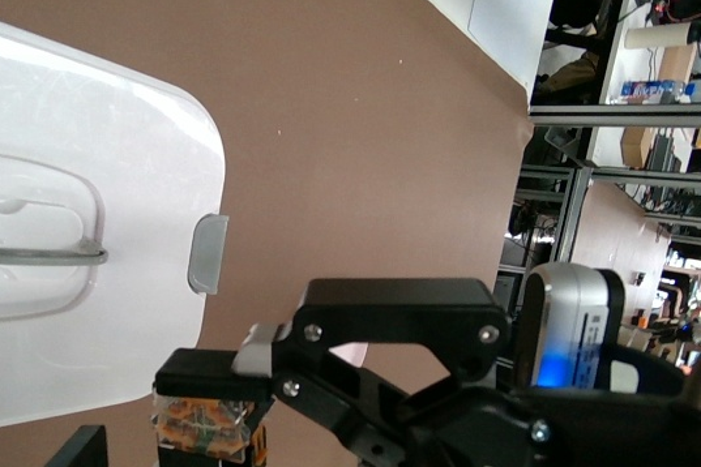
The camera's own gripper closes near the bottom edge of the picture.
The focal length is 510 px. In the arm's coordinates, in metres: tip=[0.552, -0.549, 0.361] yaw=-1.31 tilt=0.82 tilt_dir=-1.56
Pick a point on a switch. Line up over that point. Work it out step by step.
Switch: at (206, 436)
Where the gripper would land: (197, 419)
Error right in the image ≈ 0.002 m
Error up in the image ≈ -0.007 m
Image right, in the arm's axes = (cos(yaw), sin(yaw)) = (cos(-1.31), sin(-1.31)) = (0.258, -0.966)
Image up, in the arm's axes = (-sin(yaw), cos(yaw)) = (0.966, 0.258)
Move = error right × image right + error up × image up = 0.002 × (0.258, -0.966) + (-0.007) × (0.966, 0.258) = (-0.006, -0.004) m
Target = tip + move = (0.552, -0.549) + (-0.006, -0.004) = (0.546, -0.553) m
Length of the move = √((-0.006)² + (-0.004)²) = 0.007 m
Lined up to begin with (within 0.02 m)? 0.007 < 0.02, so yes
